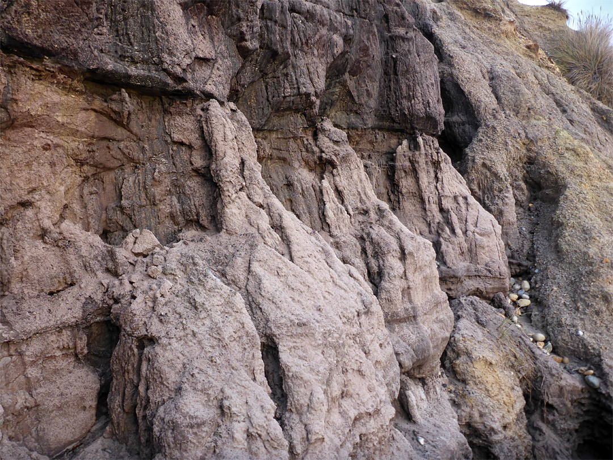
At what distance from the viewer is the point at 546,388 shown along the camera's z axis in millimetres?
4746

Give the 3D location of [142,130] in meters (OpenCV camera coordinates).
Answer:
(-1.37, -0.83, 3.59)

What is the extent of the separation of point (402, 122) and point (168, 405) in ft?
15.6

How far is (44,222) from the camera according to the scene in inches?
119

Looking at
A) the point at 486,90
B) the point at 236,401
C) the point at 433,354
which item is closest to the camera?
the point at 236,401

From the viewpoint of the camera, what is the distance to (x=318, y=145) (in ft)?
16.5

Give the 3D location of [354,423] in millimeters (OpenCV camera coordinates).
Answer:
(363, 1461, 3240)

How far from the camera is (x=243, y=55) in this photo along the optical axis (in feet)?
13.1

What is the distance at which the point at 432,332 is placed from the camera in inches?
181

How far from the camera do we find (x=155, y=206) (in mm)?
3654

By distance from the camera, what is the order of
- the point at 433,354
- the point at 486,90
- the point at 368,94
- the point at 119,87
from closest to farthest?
the point at 119,87 → the point at 433,354 → the point at 368,94 → the point at 486,90

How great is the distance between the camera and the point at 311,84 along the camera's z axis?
4594 millimetres

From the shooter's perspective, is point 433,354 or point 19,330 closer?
point 19,330

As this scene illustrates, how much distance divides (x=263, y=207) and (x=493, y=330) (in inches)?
129

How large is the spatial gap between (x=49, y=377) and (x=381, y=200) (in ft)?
14.1

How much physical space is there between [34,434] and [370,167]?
15.3 feet

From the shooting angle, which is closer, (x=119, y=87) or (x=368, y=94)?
(x=119, y=87)

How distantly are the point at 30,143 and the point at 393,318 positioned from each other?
3.50 meters

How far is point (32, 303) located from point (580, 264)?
20.4ft

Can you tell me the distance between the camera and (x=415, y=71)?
5.90 metres

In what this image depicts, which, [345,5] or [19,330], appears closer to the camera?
[19,330]

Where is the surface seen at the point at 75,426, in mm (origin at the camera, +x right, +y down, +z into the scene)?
(-1587, 1353, 2949)

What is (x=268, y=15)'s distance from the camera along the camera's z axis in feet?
13.5
